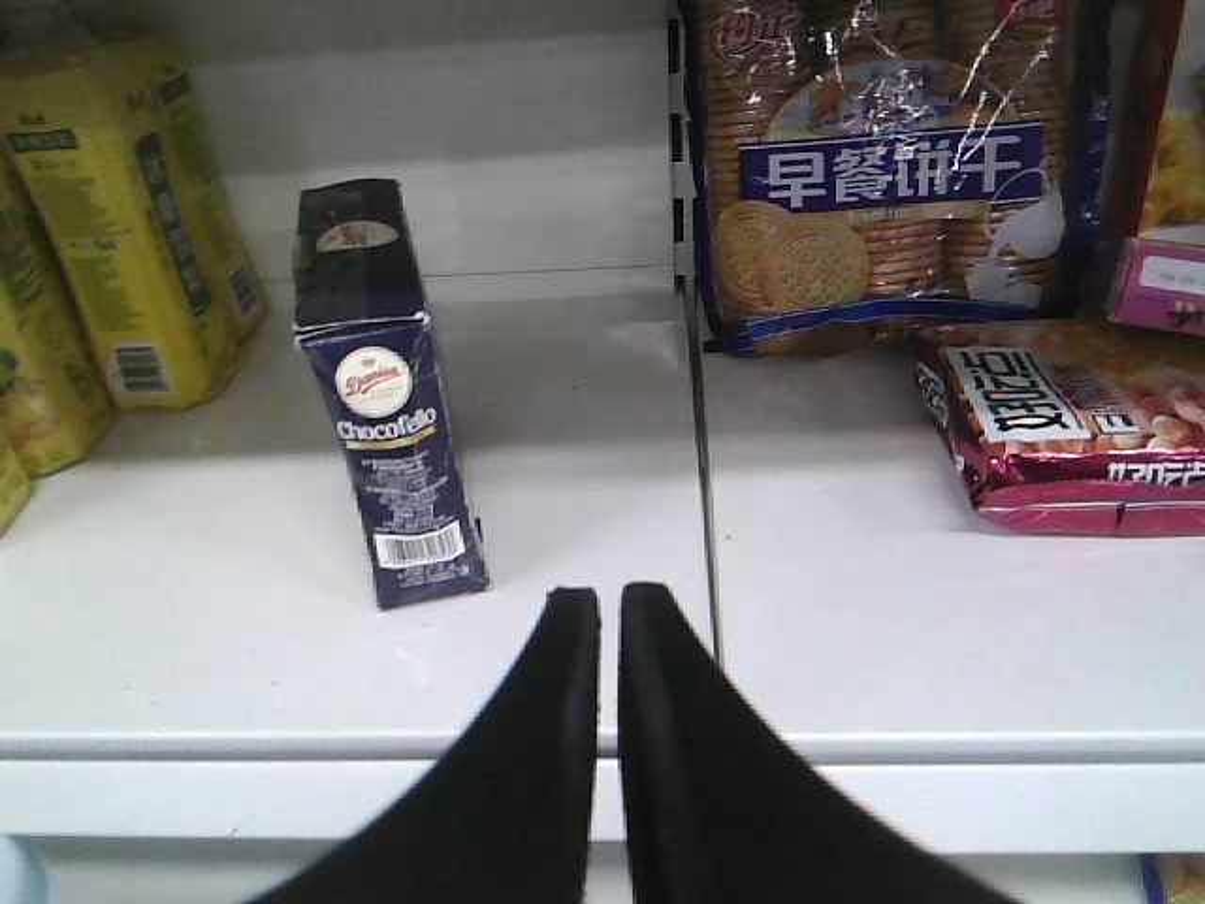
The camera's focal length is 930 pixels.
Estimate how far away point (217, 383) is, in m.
0.500
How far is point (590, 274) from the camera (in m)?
0.576
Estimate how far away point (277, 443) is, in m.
0.461
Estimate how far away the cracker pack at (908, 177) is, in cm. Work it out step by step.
Real span ≈ 17.8 cm
Edge pixels: (695, 177), (1070, 177)
Span in the image = 1070 - 695 = 375 px
Distance = focal length × real span / span in the image = 930 × 17.8 / 375 = 44.1 cm
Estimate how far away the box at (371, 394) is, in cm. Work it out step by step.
Real span ≈ 3.7 cm
Edge pixels: (328, 404), (442, 379)
Span in the image = √((442 - 328)² + (404 - 379)²) = 117 px
Distance = focal length × real span / span in the image = 930 × 3.7 / 117 = 29.4 cm
